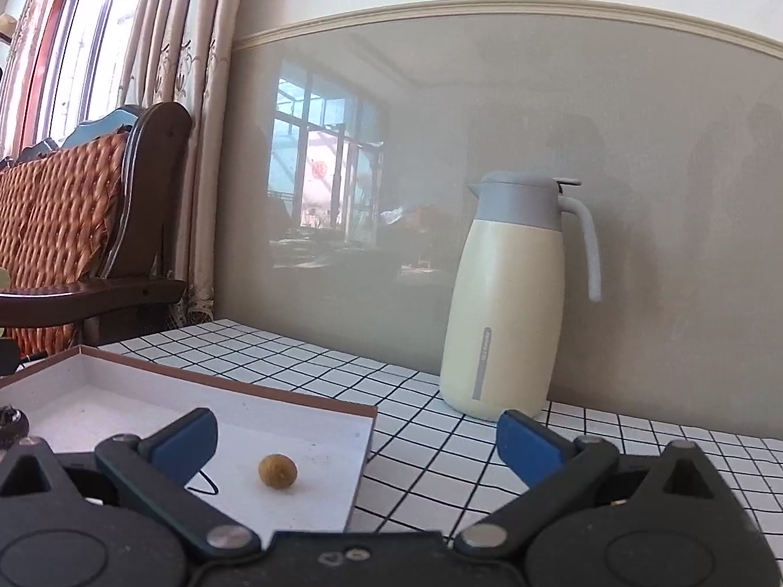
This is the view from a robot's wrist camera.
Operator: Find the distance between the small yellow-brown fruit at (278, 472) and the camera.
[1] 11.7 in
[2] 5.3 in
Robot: [1]
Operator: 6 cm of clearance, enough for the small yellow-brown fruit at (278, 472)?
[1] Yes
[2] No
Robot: [1]
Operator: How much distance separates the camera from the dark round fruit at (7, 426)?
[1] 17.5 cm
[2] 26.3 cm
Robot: [2]
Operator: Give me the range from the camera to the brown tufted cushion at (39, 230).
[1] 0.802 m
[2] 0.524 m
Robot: [1]
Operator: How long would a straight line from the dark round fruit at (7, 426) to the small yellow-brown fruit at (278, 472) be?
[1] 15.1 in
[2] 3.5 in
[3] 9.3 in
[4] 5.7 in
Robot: [3]
